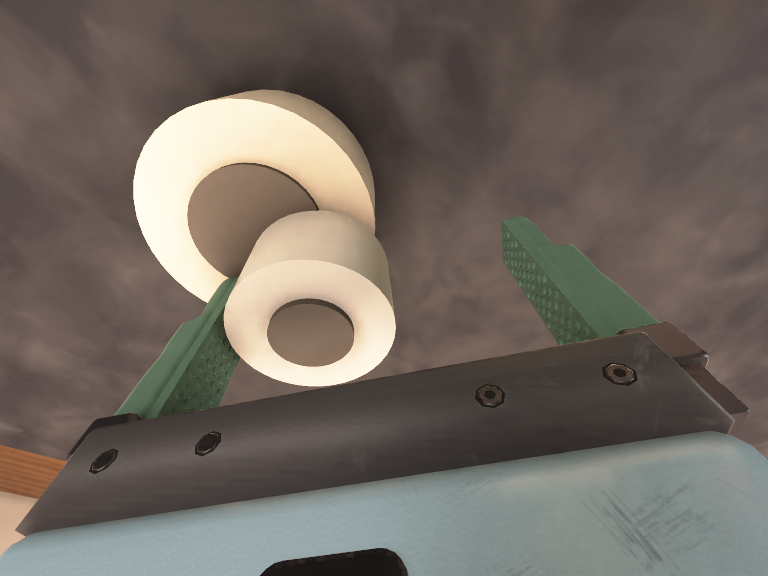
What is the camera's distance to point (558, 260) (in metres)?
0.11

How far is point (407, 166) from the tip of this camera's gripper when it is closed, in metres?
0.06

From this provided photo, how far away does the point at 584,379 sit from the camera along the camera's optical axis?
57mm

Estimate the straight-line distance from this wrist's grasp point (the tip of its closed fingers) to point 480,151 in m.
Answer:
0.08

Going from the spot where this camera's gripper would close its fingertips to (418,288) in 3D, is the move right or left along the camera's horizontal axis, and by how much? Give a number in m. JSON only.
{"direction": "right", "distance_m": 0.026}

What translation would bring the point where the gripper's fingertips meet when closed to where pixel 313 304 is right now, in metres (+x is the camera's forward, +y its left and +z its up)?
(-0.038, 0.018, -0.014)

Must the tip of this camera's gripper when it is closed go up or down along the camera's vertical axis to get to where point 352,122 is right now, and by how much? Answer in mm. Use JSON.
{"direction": "up", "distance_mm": 69}

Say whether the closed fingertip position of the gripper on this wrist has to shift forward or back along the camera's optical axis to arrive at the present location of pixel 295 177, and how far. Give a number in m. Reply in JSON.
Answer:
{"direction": "back", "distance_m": 0.019}

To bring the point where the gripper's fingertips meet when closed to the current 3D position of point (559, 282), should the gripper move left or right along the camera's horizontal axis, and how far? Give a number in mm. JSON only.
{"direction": "right", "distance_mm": 55}

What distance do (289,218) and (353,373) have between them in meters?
0.07

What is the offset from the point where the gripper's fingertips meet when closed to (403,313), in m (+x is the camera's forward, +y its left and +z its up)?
(0.074, -0.017, -0.025)

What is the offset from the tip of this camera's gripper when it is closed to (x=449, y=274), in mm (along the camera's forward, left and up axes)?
(59, -44, 0)

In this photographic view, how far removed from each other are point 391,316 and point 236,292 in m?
0.05

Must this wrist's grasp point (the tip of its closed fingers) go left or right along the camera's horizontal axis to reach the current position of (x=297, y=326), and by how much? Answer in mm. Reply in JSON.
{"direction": "left", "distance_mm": 25}

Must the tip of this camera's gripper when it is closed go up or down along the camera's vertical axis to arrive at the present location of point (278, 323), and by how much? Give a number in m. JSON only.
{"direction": "down", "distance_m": 0.021}

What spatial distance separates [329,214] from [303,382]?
6.8 cm

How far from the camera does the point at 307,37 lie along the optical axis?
146mm

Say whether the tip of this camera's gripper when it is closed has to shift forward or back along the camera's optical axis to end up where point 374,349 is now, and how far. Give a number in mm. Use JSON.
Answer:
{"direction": "back", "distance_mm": 20}

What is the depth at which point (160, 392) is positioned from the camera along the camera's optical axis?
0.10m

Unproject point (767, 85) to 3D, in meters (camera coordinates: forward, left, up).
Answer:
(0.161, -0.177, 0.093)
